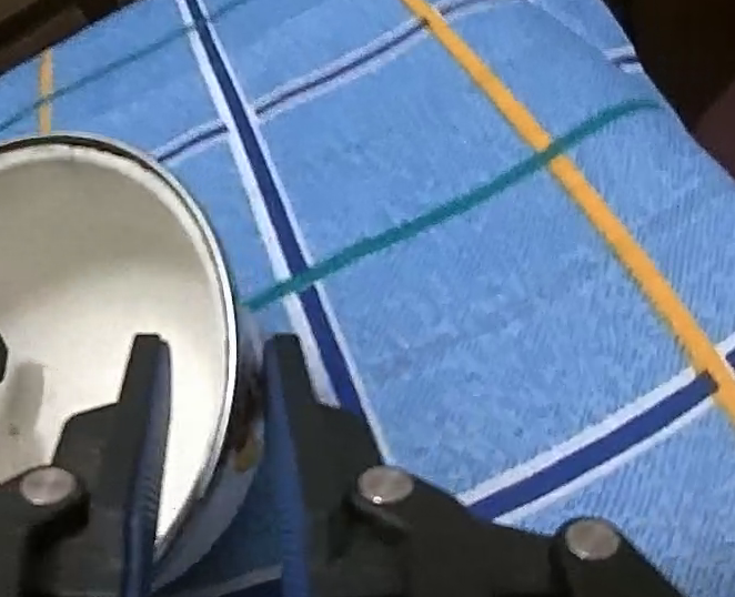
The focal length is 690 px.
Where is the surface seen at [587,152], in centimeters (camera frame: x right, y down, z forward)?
(6.4, -3.8, 18.3)

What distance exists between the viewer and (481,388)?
0.157 metres

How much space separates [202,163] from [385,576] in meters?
0.181

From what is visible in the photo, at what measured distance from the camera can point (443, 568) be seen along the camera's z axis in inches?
2.78

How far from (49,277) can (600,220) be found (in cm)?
14.2

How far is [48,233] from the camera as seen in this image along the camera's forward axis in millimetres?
149

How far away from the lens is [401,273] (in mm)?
180

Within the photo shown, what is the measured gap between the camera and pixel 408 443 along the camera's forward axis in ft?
0.505

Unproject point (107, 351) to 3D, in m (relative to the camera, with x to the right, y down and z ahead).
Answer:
(-0.063, 0.014, 0.158)

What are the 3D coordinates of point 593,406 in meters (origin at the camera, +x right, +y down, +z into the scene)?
(0.052, 0.025, 0.147)

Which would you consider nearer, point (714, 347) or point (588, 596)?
point (588, 596)

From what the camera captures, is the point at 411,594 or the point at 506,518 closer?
the point at 411,594

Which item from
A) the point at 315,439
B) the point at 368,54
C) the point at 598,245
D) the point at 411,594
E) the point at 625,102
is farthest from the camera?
the point at 368,54

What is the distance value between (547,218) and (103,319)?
4.60 inches

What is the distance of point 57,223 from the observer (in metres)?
0.148

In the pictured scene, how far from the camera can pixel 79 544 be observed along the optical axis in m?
0.070

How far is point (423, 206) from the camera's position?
19.0 centimetres

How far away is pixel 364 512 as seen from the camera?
80 mm

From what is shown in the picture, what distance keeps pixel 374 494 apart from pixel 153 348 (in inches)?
1.91

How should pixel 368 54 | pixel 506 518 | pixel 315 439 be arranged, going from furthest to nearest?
pixel 368 54
pixel 506 518
pixel 315 439

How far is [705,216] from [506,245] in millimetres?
55

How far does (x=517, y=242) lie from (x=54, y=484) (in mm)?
132

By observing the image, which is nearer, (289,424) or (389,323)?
(289,424)
